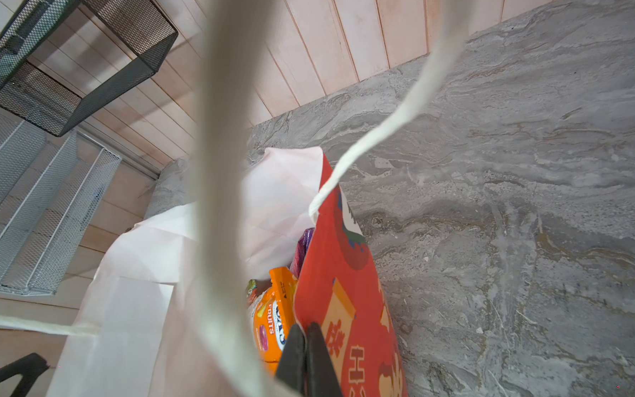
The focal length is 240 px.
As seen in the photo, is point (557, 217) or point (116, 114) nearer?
point (557, 217)

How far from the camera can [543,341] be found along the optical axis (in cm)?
24.7

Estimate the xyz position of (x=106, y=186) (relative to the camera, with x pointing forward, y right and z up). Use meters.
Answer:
(0.566, -0.529, 0.029)

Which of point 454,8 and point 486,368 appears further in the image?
point 454,8

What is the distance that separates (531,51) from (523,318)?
370 millimetres

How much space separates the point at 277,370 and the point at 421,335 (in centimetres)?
27.6

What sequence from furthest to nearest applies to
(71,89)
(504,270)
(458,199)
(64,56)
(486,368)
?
(71,89), (64,56), (458,199), (504,270), (486,368)

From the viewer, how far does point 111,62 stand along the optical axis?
1.627 feet

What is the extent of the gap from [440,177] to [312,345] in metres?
0.343

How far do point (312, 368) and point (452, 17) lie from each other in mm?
543

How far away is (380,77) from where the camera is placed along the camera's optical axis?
0.507 metres

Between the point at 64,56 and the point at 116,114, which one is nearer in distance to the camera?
the point at 64,56

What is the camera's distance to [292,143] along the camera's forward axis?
532mm

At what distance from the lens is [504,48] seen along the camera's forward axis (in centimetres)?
41.3

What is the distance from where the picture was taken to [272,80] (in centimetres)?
53.1

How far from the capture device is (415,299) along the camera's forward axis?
0.305m

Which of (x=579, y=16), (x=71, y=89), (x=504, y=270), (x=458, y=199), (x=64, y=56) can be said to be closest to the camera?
(x=504, y=270)

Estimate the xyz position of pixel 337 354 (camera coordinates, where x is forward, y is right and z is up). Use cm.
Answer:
(9.6, 0.7, -5.9)

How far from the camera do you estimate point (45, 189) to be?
0.523 meters

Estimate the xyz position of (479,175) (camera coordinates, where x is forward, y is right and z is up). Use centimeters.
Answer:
(34.0, 21.9, 2.9)

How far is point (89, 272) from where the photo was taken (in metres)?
0.596

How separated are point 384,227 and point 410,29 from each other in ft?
1.144

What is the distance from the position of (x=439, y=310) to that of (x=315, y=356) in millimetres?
272
